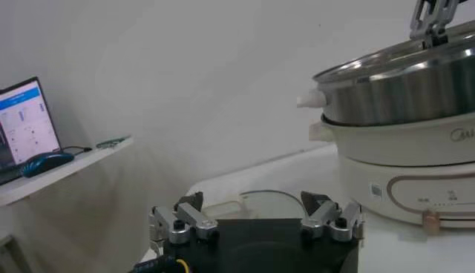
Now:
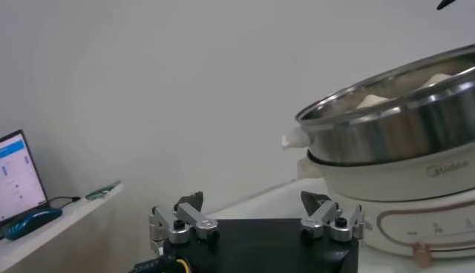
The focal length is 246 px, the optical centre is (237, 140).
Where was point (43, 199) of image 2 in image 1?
[57, 147]
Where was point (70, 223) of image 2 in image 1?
[81, 167]
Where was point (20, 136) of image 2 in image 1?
[36, 83]
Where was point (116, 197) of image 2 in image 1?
[126, 149]
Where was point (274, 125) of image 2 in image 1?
[289, 92]
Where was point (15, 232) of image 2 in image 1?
[29, 170]
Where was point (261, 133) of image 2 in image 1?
[275, 100]
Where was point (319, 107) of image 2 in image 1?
[340, 72]
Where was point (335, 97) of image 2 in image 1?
[358, 62]
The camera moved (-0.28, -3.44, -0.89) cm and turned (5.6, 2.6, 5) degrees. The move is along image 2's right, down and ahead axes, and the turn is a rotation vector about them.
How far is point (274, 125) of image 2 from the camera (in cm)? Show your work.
In image 1: (289, 92)
Lens distortion: small
Without the rotation = (289, 92) rotated by (-5.6, -2.6, -5) degrees = (274, 113)
Disparity in y = 113 - 125 = -12 px
Pixels from centre = 113 - 140 = -27 px
Depth = (focal length × move down - pixels from centre × move ahead) / disparity = (246 × (-3.44) - (-27) × (-0.89)) / (-12) = (-846.24 - 24.03) / (-12) = -870.27 / (-12) = 72.5 cm
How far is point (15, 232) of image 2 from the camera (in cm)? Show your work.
In image 1: (29, 170)
Lens distortion: small
Without the rotation = (29, 170) rotated by (-5.6, -2.6, -5) degrees = (9, 216)
Disparity in y = 216 - 232 = -16 px
Pixels from centre = 216 - 140 = 76 px
Depth = (focal length × move down - pixels from centre × move ahead) / disparity = (246 × (-3.44) - 76 × (-0.89)) / (-16) = (-846.24 - (-67.64)) / (-16) = -778.6 / (-16) = 48.7 cm
